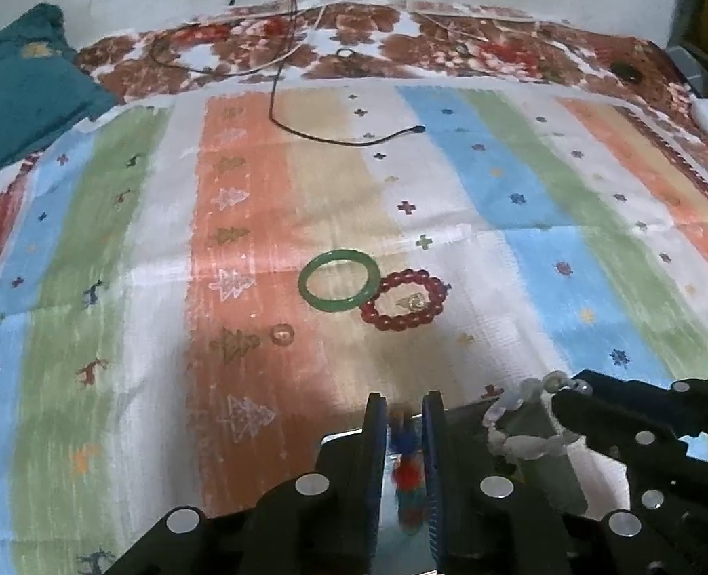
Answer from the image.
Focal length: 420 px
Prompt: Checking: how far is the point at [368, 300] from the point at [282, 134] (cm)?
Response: 29.8 centimeters

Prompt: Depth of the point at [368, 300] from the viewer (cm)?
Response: 36.5 centimeters

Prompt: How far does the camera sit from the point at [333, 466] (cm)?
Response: 8.6 centimeters

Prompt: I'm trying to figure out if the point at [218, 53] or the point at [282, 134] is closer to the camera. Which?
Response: the point at [282, 134]

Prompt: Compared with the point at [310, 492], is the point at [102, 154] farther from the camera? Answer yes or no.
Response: yes

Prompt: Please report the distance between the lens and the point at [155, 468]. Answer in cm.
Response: 25.0 centimeters

